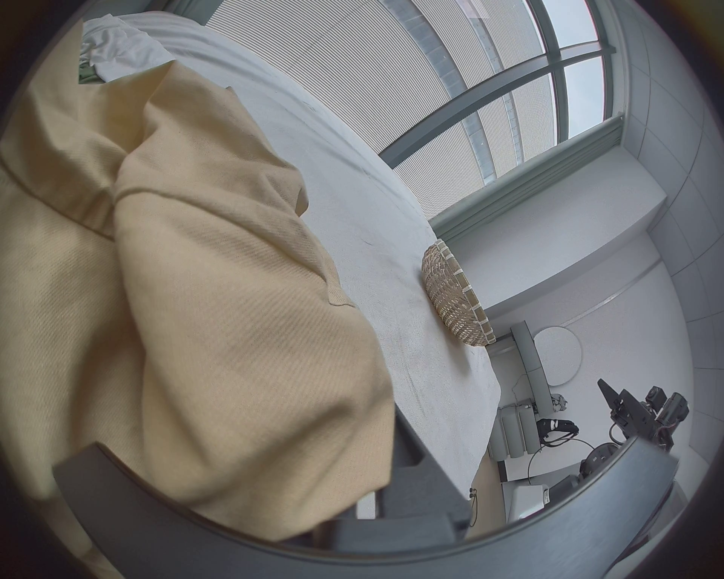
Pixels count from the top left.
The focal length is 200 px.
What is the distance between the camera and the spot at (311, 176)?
Roughly 26.7 cm.
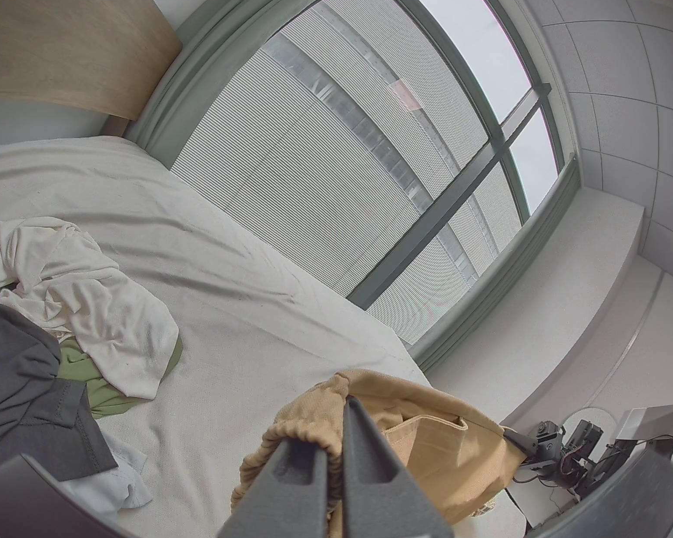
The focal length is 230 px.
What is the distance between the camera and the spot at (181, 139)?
Roughly 78.1 cm.
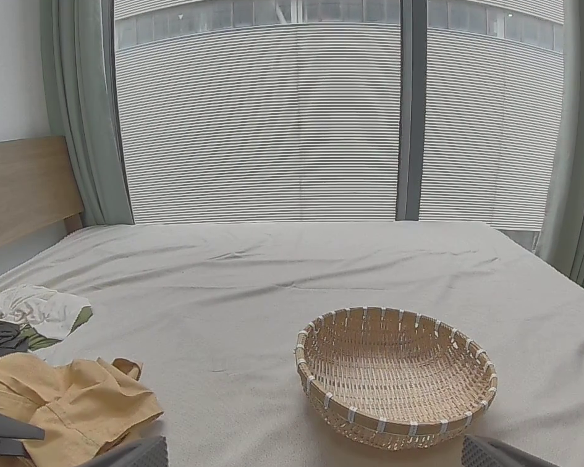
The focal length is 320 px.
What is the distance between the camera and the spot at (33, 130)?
Roughly 127.6 cm.
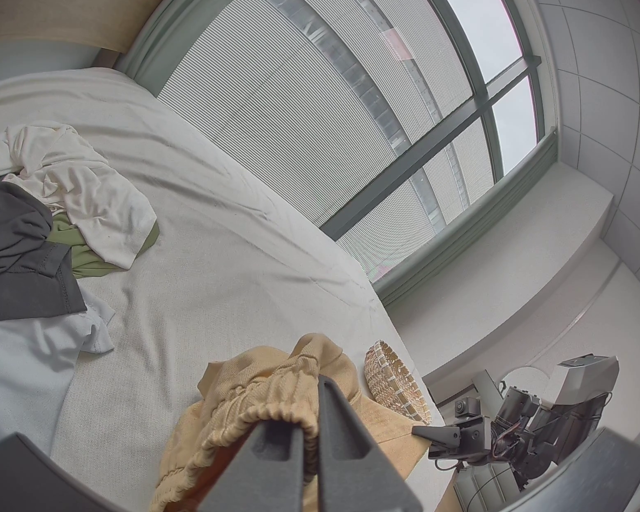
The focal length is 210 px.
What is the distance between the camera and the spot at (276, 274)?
Roughly 54.0 cm.
